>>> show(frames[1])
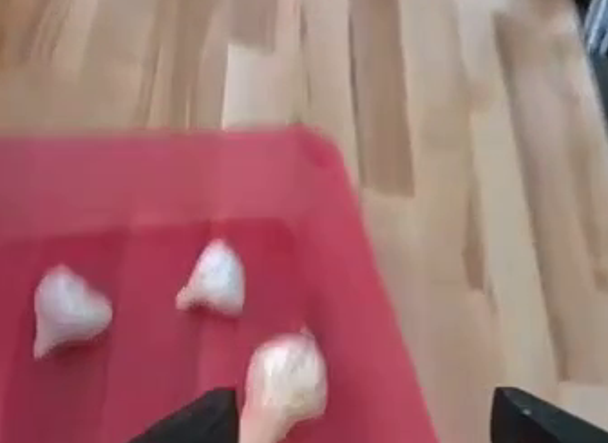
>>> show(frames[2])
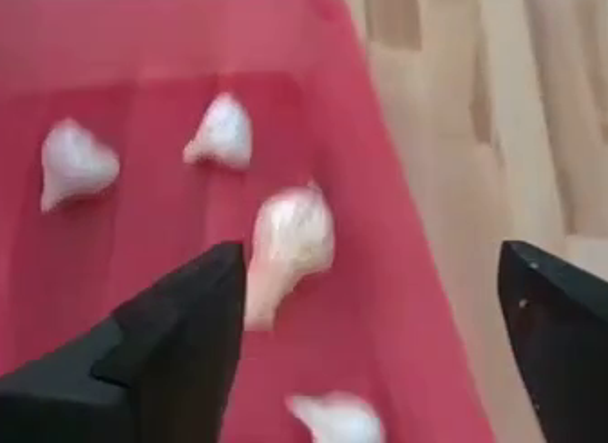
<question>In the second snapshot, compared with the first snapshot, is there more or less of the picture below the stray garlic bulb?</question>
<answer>more</answer>
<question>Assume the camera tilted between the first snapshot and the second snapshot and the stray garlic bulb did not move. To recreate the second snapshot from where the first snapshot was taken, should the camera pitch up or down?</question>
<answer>down</answer>
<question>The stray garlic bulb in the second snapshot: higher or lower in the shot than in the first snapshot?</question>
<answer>higher</answer>
